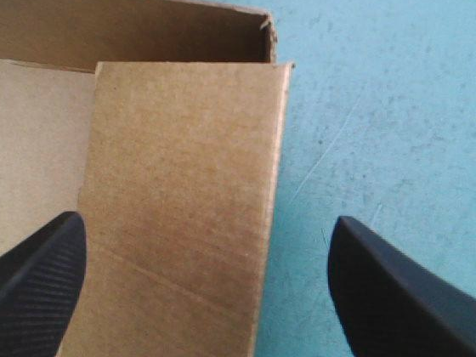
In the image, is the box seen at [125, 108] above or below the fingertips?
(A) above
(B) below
A
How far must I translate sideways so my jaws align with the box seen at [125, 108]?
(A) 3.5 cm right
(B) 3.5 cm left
B
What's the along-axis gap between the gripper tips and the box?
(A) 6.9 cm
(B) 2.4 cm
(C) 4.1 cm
A
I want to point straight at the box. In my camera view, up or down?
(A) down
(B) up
B
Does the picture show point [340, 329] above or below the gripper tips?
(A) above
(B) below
B
